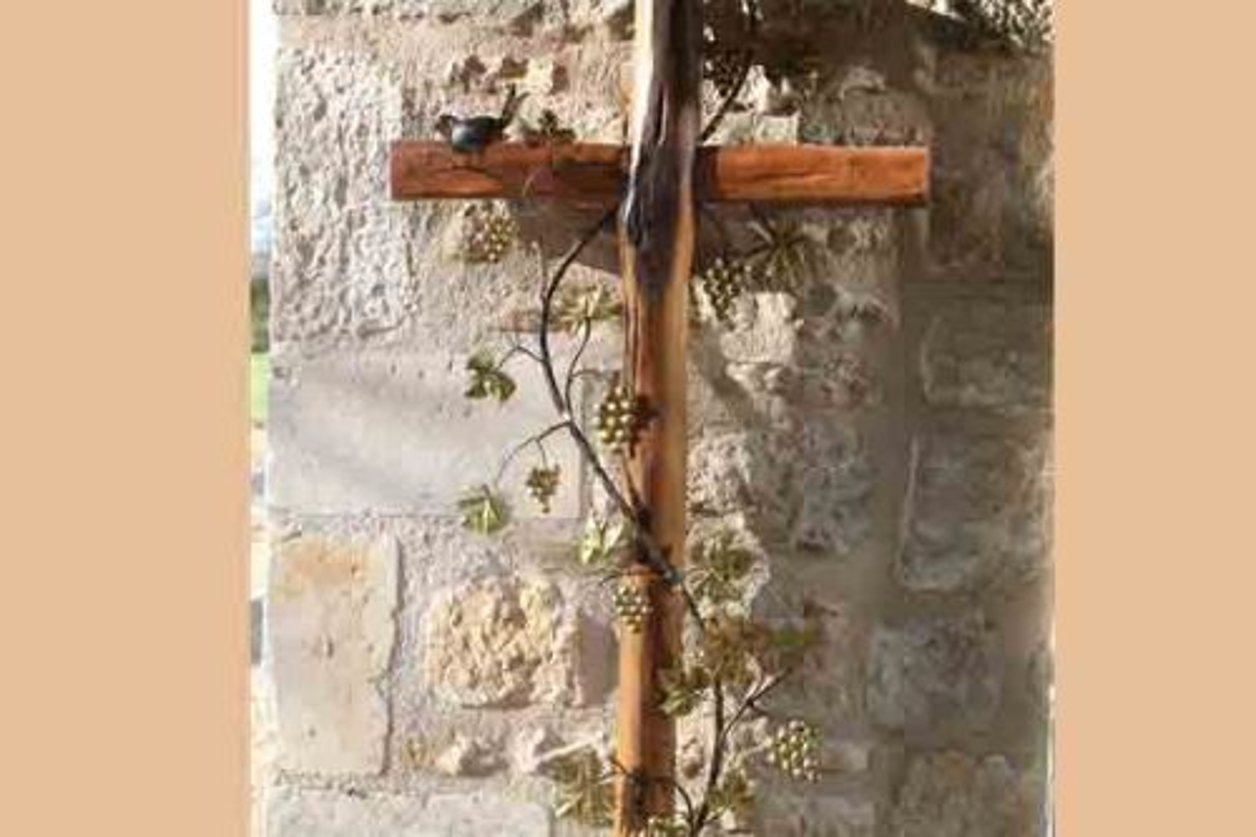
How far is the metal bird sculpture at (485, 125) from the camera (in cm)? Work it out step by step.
Endpoints: (437, 132), (524, 96)
Actual size: about 9.1 cm
Apparent size = sqrt((524 - 437)^2 + (132 - 96)^2) = 94 px
Focal length: about 1780 px
Distance = focal length * actual size / apparent size = 1780 * 9.1 / 94 = 172.3 cm
